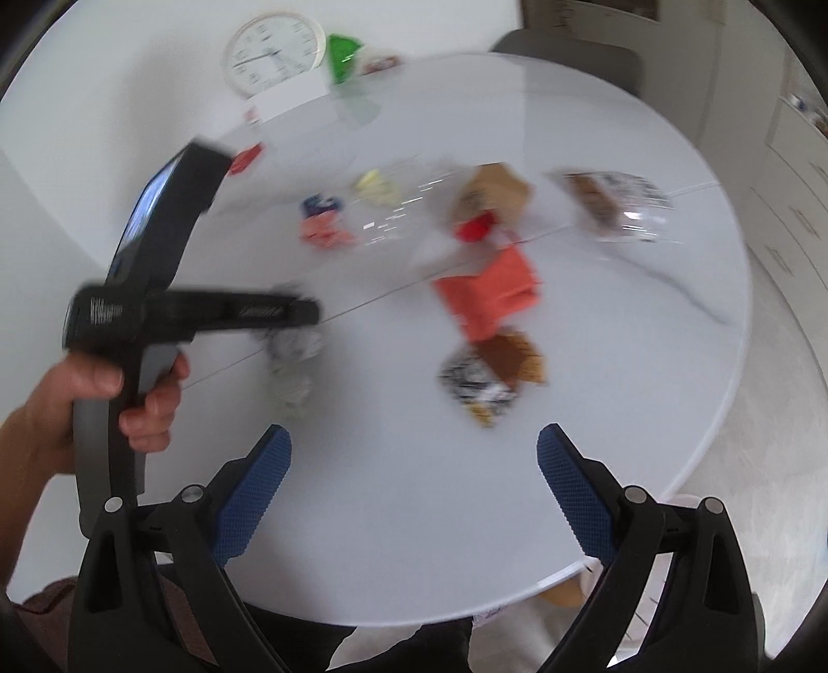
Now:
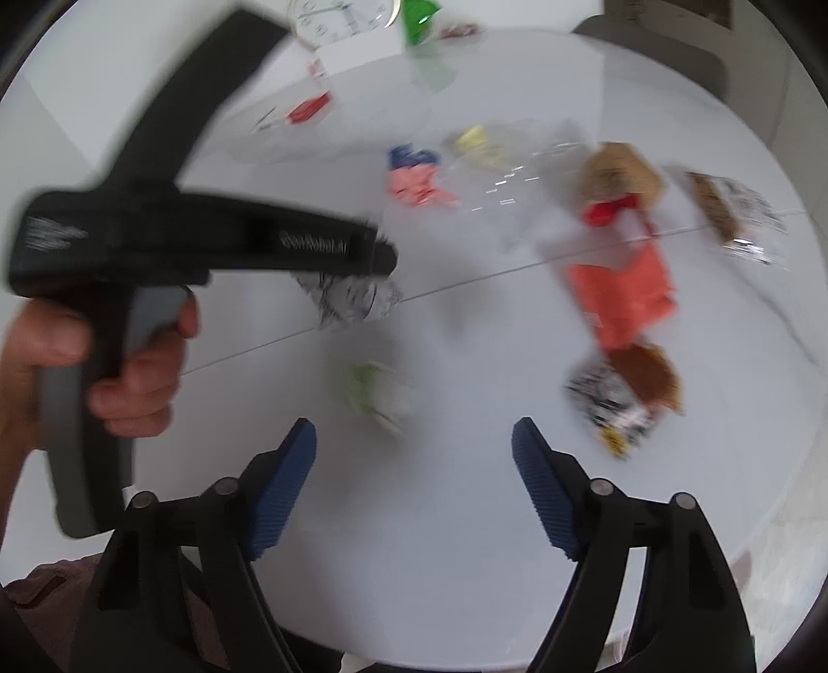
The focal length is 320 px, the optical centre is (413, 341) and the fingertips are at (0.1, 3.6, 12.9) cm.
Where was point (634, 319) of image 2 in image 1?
[490, 314]
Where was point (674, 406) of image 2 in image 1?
[535, 379]
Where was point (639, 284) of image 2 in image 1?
[495, 285]
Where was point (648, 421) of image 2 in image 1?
[509, 394]
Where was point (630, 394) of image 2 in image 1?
[489, 375]
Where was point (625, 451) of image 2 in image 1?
[492, 420]
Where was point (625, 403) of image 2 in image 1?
[485, 382]
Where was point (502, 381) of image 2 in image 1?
[388, 378]
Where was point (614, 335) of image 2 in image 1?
[477, 330]
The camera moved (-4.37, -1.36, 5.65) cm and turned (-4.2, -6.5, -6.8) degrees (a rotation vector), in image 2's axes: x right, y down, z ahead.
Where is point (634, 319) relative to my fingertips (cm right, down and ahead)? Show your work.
Same point in image 1: (490, 314)
Lens distortion: too large to triangulate
Depth by eye ≈ 14.6 cm
Right of the camera ≈ 12.2 cm
Down from the camera ≈ -1.2 cm
From the fingertips = (right, down, depth) - fingertips = (12.2, -1.2, 14.6) - (0.1, 3.6, 12.9) = (12.1, -4.8, 1.7) cm
Between the fingers? no
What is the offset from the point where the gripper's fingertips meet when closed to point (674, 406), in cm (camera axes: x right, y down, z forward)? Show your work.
Same point in image 1: (535, 379)
Lens distortion: too large to triangulate
Depth by eye ≈ 12.7 cm
Right of the camera ≈ 14.1 cm
Down from the camera ≈ 3.5 cm
From the fingertips = (right, down, depth) - fingertips = (14.1, 3.5, 12.7) - (0.1, 3.6, 12.9) = (14.0, -0.1, -0.2) cm
Between the fingers? no
